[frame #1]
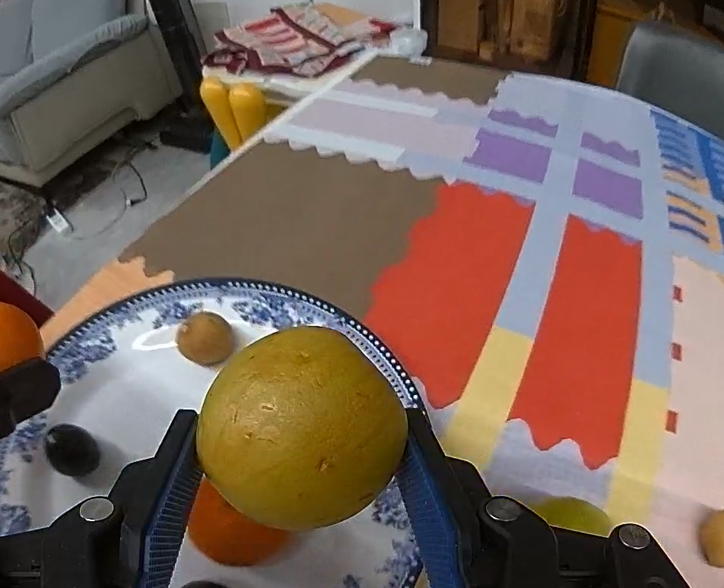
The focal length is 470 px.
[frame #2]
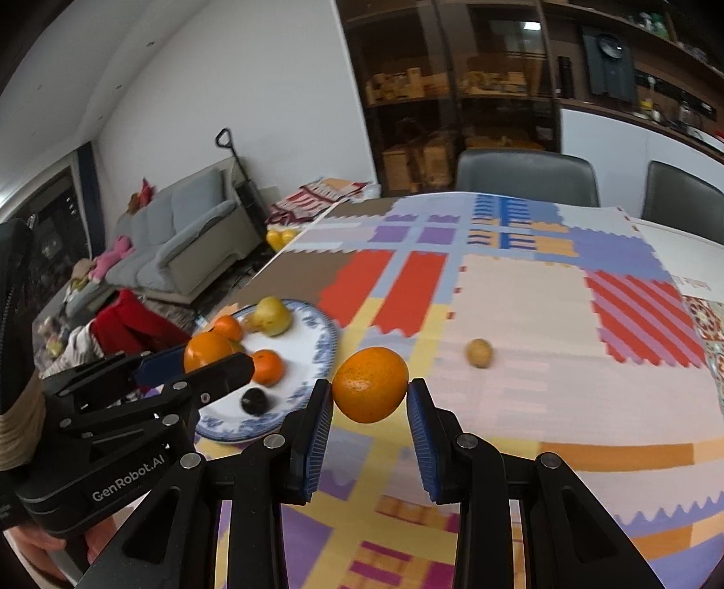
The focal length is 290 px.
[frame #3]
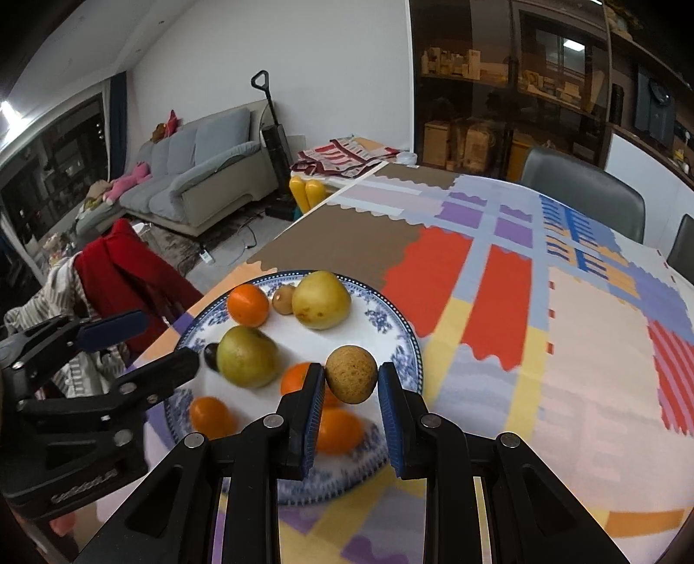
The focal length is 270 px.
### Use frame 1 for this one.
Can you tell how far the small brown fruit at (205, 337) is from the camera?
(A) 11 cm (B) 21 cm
(B) 21 cm

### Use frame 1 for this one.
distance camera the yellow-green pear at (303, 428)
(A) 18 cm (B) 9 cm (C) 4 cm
(B) 9 cm

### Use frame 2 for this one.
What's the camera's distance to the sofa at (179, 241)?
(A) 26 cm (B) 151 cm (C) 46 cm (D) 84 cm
(B) 151 cm

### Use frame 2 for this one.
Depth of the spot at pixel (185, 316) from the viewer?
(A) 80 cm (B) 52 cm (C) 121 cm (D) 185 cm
(D) 185 cm

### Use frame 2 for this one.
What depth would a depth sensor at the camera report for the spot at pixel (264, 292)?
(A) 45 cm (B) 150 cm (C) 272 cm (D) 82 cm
(A) 45 cm

